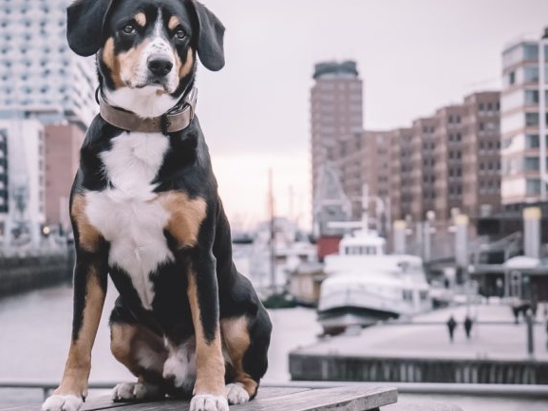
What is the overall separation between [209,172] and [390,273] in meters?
61.7

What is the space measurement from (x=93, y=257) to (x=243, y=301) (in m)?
0.60

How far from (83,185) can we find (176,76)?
0.47 meters

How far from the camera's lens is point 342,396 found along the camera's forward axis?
3.93 meters

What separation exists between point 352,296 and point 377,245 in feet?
55.7

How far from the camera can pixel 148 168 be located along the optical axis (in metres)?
3.36

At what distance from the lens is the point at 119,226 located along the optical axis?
3.40m

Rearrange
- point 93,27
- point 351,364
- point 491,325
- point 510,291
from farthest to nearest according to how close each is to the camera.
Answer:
point 510,291 > point 491,325 > point 351,364 > point 93,27

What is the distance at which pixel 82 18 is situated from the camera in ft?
11.2

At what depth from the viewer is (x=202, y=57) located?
3.49m

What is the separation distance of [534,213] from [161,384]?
68.9 m

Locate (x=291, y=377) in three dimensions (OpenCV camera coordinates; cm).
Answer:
(48, 490, 3074)

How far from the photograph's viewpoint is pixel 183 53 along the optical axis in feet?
11.2

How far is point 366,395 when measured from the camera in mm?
3961

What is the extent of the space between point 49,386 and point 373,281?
2024 inches

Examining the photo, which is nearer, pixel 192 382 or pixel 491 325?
pixel 192 382

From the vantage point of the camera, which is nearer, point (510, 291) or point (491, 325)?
point (491, 325)

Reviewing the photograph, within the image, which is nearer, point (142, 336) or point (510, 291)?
point (142, 336)

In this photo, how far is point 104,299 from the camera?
3.56 metres

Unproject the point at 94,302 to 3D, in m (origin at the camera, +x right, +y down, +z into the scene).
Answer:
(-0.58, 0.31, 3.44)

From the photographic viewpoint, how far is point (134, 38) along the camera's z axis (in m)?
3.30

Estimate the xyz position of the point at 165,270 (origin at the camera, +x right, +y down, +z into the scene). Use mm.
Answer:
(-350, 209, 3466)

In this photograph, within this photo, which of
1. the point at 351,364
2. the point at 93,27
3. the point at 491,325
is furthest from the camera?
the point at 491,325
